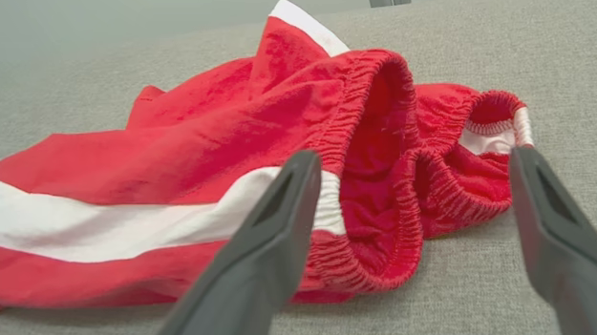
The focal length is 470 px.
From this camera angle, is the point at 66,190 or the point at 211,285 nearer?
the point at 211,285

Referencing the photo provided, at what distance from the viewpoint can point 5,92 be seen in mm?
547

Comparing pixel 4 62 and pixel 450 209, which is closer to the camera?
pixel 450 209

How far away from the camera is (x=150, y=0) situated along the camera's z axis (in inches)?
36.09

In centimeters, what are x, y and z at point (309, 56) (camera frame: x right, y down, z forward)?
(0.7, -6.7, 28.5)

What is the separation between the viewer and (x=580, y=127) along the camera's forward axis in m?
0.23

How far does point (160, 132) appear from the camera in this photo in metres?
0.29

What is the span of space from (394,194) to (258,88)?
0.12m

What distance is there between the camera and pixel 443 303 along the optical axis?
0.638 ft

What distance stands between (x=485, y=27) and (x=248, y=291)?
1.128ft

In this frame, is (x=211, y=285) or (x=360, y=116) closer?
(x=211, y=285)

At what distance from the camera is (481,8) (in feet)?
1.30

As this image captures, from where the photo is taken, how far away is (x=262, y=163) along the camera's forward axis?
0.760 feet

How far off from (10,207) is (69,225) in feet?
0.17

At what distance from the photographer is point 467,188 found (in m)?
0.22

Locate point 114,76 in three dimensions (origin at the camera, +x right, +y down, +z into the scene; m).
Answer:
(-0.175, -0.089, 0.490)

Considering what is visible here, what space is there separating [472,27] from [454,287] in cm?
24.4

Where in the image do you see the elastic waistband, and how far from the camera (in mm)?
[378, 165], 224 mm
